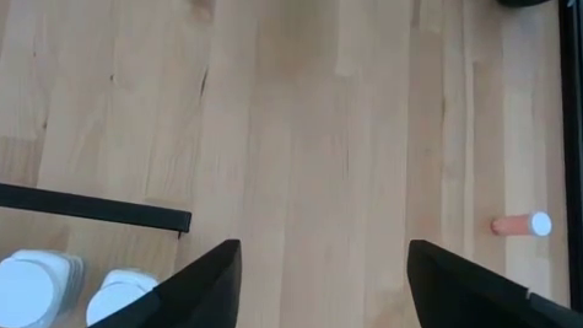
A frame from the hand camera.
Operator: In this image, how far are the gripper's fingertips from the white-capped bottle seen at (30, 290), in centimeters?
Robot: Looks like 20.4 cm.
Operator: From fingertips to the white medicine bottle seen at (128, 283), what's the distance, in centimeters?
Robot: It measures 18.1 cm.
Operator: State whether the pink bottle seen at (532, 224) appears left or right of the gripper.
Robot: I'd say right.
Operator: Along the direction of approach, how far does the pink bottle seen at (532, 224) lie ahead of the tips, in centimeters?
Robot: Roughly 29.5 cm.
